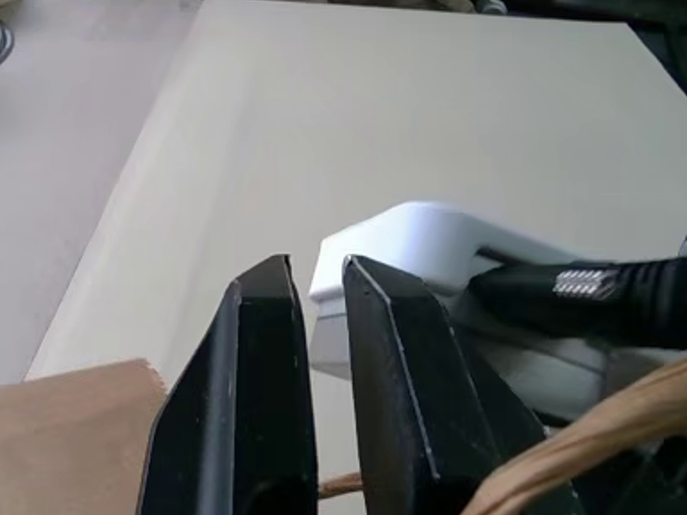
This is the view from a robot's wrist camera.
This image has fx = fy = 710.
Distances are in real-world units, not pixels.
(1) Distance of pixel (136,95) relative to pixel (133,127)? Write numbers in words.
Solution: Five centimetres
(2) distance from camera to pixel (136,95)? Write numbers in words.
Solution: Forty-eight centimetres
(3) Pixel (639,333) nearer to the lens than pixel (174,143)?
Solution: Yes
